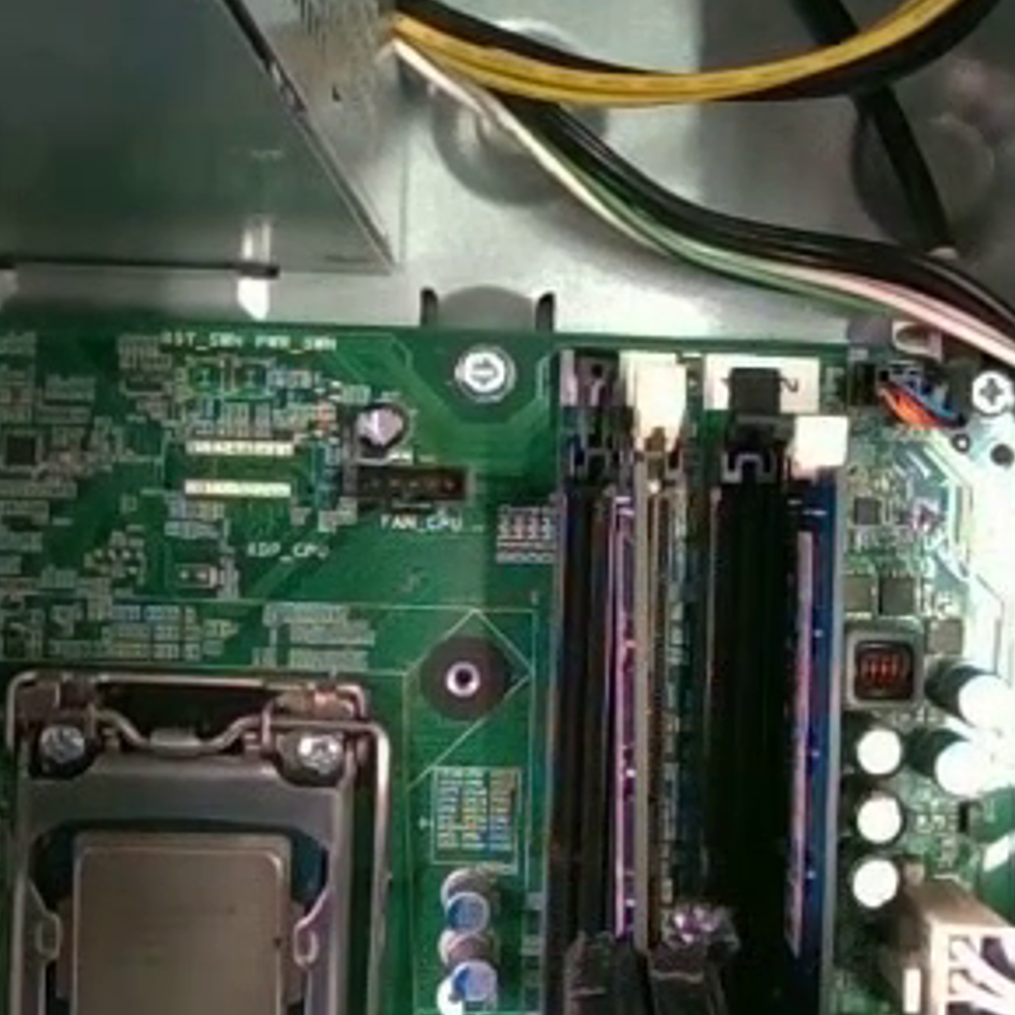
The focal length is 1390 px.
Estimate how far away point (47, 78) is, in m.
0.107
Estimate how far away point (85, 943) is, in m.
0.189
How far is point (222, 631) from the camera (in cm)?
19.6
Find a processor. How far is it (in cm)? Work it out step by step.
Pixel: (180, 943)
Endpoints: (64, 953), (288, 953)
Apparent size = 288 − 64 = 224 px
Actual size ≈ 3.1 cm
Depth = focal length × actual size ÷ apparent size = 1390 × 3.1 ÷ 224 = 19.2 cm
